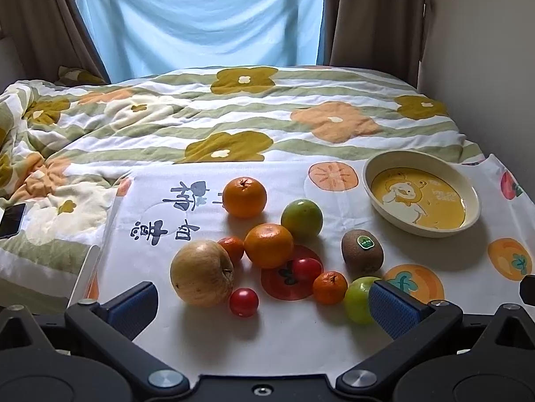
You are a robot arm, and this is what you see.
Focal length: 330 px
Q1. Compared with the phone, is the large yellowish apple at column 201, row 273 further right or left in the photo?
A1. Right.

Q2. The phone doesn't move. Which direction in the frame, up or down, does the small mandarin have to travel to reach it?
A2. Up.

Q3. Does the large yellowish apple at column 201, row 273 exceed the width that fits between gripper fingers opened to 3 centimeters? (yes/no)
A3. Yes.

